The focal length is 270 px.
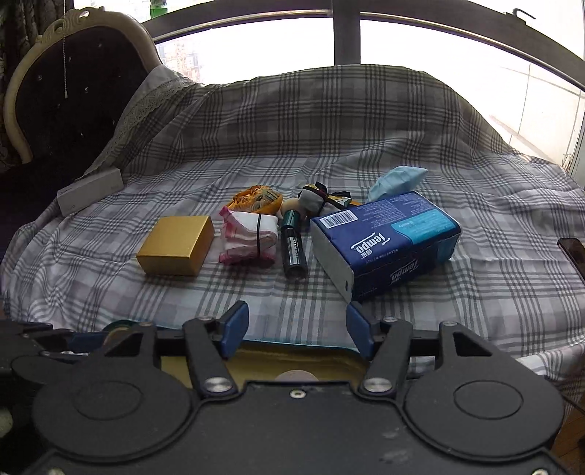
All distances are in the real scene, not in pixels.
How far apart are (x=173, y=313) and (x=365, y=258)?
0.23 meters

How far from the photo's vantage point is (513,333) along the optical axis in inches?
9.38

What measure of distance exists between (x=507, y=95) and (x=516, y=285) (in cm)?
79.4

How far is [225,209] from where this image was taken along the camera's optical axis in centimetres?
32.0

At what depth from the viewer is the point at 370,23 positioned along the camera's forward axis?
23.74 inches

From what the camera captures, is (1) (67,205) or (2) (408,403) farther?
(1) (67,205)

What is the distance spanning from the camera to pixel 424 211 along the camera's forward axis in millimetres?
316

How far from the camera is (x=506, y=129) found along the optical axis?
2.202ft

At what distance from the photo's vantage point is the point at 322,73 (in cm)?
54.8

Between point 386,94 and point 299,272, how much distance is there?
0.47 meters

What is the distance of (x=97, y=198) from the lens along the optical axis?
0.54 metres

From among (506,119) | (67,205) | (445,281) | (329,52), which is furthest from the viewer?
(506,119)

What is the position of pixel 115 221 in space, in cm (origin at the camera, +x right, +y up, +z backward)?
(-36.2, 3.6, -44.9)

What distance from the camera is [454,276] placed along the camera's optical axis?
30.7cm

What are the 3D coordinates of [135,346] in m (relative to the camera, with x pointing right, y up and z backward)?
(-0.056, -0.036, -0.075)

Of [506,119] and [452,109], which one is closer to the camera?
[452,109]

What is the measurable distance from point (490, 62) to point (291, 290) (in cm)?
96.8
